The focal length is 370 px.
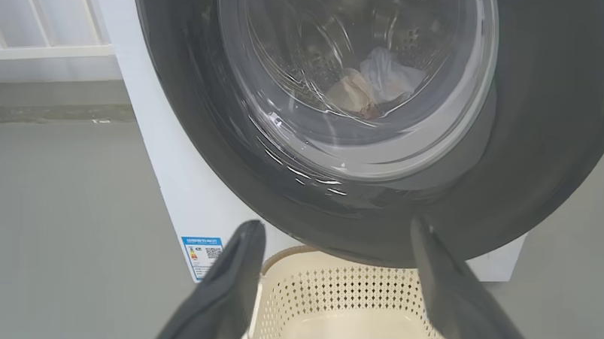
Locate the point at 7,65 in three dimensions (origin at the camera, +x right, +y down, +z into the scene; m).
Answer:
(-1.031, -0.366, 1.372)

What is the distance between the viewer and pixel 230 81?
46.2 cm

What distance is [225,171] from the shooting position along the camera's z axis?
481 millimetres

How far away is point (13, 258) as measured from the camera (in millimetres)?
800

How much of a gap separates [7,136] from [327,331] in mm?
1275

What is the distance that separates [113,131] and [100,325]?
2.532 ft

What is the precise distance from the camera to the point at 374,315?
1.968 ft

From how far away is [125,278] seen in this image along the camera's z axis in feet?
2.403

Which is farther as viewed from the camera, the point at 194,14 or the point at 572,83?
the point at 194,14

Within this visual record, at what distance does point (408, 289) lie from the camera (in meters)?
0.570

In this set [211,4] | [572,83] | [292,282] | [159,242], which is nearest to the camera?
[572,83]

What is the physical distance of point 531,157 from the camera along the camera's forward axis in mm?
281

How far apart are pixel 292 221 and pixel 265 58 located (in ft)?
0.692

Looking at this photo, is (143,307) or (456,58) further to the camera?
(143,307)

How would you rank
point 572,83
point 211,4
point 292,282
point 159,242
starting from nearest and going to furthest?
point 572,83
point 211,4
point 292,282
point 159,242

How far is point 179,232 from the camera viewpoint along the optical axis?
0.613 meters

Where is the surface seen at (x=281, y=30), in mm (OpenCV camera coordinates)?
(-25, -177, 469)

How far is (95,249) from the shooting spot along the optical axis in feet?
2.650

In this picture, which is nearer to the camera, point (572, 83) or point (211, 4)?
point (572, 83)

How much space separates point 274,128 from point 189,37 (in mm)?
146

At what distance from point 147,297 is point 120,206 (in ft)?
1.049

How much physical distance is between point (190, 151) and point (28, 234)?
582 millimetres

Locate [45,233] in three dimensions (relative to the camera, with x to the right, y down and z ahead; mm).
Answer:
(-557, 140, 861)
